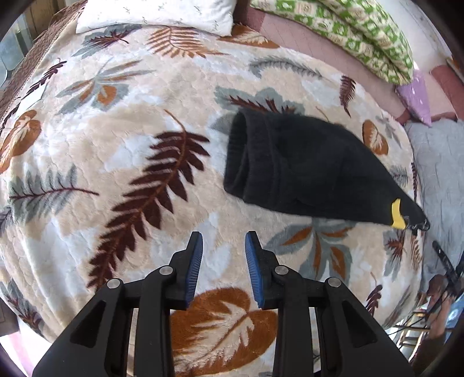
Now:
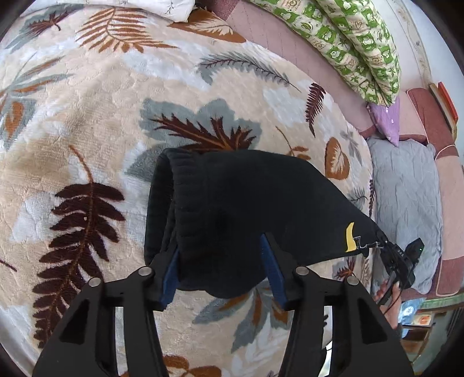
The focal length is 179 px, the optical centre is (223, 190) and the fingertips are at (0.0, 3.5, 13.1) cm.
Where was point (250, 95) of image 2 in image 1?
[292, 84]
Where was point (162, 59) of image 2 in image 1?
[221, 62]
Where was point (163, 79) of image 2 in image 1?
[225, 74]
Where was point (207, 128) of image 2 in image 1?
[264, 105]
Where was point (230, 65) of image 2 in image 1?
[271, 65]
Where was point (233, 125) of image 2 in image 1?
[282, 104]
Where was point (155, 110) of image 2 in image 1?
[225, 93]
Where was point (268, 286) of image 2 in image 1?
[327, 232]
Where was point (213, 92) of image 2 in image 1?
[263, 83]
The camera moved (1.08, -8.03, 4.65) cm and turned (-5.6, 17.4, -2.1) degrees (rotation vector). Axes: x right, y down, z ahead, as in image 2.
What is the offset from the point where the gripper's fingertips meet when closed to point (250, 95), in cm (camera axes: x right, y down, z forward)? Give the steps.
In image 1: (292, 84)
Lens distortion: too large to triangulate
Depth by eye ~ 23.7 cm
Right of the camera ~ 4.1 cm
Down from the camera ~ -14.1 cm
From the fingertips = (right, down, depth) - fingertips = (4.1, -14.1, 23.7) - (0.0, 3.5, 13.1) = (4.1, -17.6, 10.6) cm
Between the fingers? no
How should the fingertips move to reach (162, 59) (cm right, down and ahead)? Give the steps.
In image 1: (221, 62)
Lens distortion: too large to triangulate
Depth by eye ~ 17.3 cm
Right of the camera ~ -7.7 cm
Down from the camera ~ -16.7 cm
From the fingertips = (right, down, depth) - fingertips = (-7.7, -16.7, 17.3) - (0.0, 3.5, 13.1) = (-7.7, -20.2, 4.2) cm
Between the fingers? no
